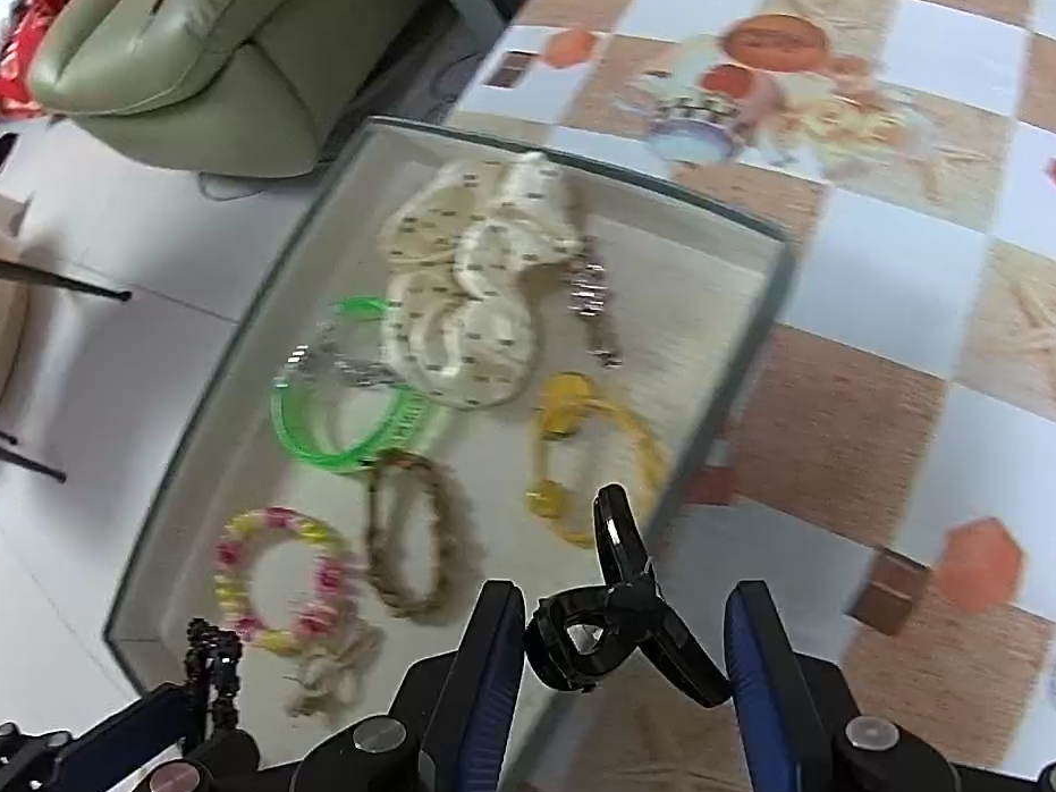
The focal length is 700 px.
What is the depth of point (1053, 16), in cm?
24.8
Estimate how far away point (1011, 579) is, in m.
0.201
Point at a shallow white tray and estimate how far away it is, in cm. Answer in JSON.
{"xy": [699, 276], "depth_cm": 26.1}
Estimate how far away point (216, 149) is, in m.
0.938
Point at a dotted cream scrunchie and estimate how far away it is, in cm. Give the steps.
Location: (459, 245)
Opposite edges: (418, 387), (515, 162)
Size in pixels = sqrt((515 - 418)**2 + (387 - 162)**2) = 245 px
Real size ~ 9.1 cm
Distance from the camera = focal length * real size / size in pixels = 700 * 9.1 / 245 = 26.0 cm
